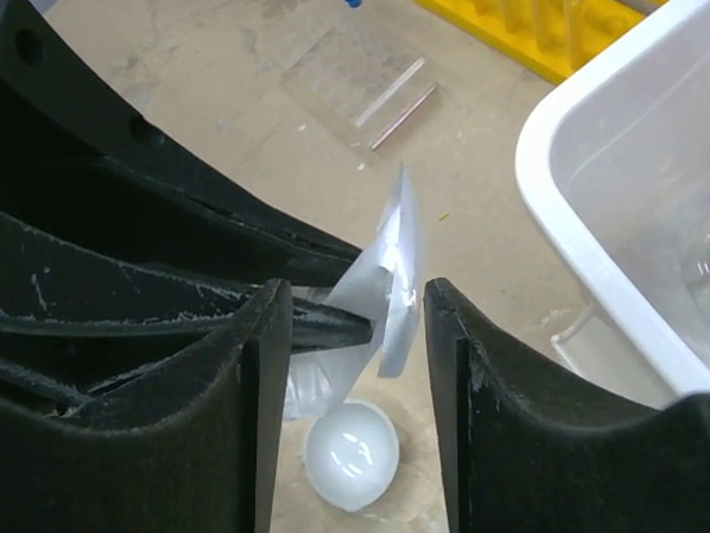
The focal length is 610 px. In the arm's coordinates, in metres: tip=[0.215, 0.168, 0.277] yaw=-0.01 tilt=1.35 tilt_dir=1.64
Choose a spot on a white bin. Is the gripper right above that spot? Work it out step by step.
White bin: at (638, 144)
Where the gripper would land: (372, 299)
Offset right in the image ≈ 0.091 m
Offset up in the image ≈ 0.113 m
Image right, in the arm's axes = (cos(yaw), sin(yaw)) = (cos(-0.01), sin(-0.01)) = (1.000, -0.010)
Image up, in the arm's axes = (-sin(yaw), cos(yaw)) = (0.010, 1.000)
Move = offset right * image right + offset up * image up = 0.091 * (1.000, -0.010) + 0.113 * (0.010, 1.000) = (0.092, 0.112) m
New position = tip + move = (0.215, 0.168) + (0.092, 0.112) = (0.307, 0.280) m
Distance to move = sqrt(0.092^2 + 0.112^2) = 0.145 m
Lined up (within 0.02 m)? 0.145 >= 0.02, so no
